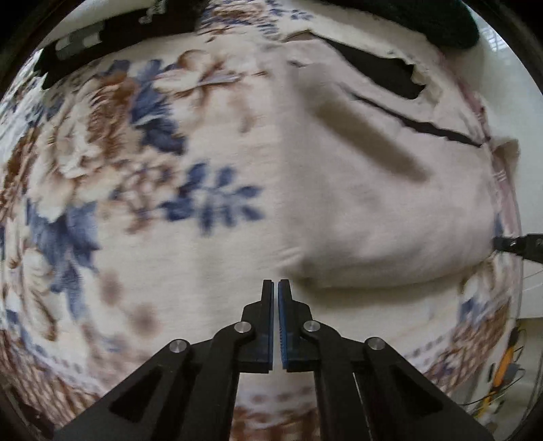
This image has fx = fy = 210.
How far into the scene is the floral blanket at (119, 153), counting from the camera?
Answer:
133 mm
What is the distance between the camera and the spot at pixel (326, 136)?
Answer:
154 mm
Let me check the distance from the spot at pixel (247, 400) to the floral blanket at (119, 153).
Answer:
224 mm
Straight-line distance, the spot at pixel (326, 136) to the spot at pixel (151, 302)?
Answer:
184 mm
